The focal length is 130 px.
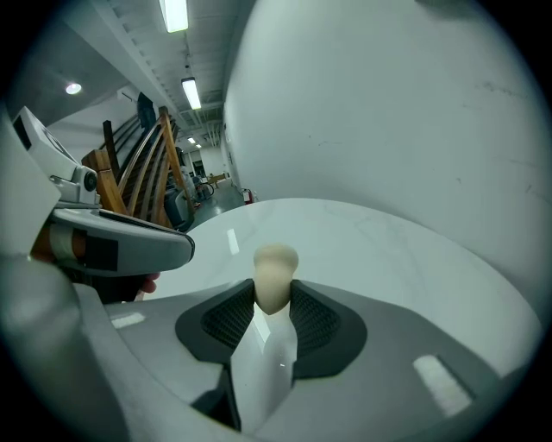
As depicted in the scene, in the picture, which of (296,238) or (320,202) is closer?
(296,238)

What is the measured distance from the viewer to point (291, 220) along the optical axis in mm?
329

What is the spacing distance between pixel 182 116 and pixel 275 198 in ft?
11.903

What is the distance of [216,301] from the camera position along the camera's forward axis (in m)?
0.064

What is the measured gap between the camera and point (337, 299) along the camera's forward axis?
6.5cm

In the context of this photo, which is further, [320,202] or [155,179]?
[155,179]

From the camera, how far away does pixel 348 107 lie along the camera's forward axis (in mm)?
279

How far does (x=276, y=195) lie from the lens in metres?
1.049

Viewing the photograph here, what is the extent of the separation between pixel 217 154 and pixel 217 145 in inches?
13.09

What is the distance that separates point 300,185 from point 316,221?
41.0 centimetres

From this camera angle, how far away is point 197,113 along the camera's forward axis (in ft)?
8.187

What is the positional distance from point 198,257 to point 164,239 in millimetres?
202

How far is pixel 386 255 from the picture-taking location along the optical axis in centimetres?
17.3

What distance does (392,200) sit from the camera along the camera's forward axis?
0.269 metres

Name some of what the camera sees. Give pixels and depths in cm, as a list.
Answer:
- pale peg (274, 274): 9.9 cm

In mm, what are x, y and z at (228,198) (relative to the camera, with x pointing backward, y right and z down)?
(-3223, -1154, -471)

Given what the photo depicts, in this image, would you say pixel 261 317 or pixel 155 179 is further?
pixel 155 179

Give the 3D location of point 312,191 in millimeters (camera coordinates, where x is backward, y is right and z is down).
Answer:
(-590, 185, -123)
